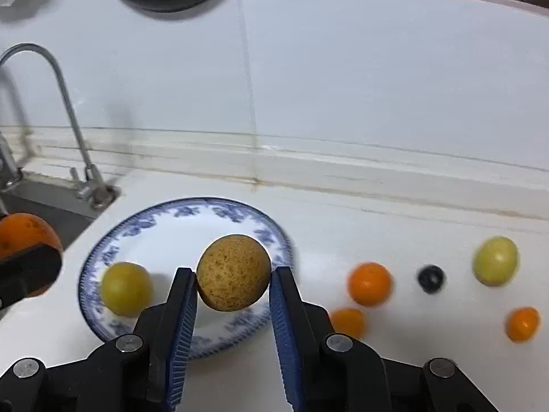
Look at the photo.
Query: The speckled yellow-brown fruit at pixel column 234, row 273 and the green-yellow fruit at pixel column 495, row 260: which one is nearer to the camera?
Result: The speckled yellow-brown fruit
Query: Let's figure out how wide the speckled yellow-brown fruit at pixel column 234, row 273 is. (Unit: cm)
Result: ~2.5 cm
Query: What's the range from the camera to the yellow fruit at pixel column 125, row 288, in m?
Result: ~0.282 m
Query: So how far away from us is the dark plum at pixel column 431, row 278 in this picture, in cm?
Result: ~26.7 cm
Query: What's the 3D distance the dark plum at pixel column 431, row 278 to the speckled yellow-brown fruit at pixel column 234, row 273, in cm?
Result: ~24.4 cm
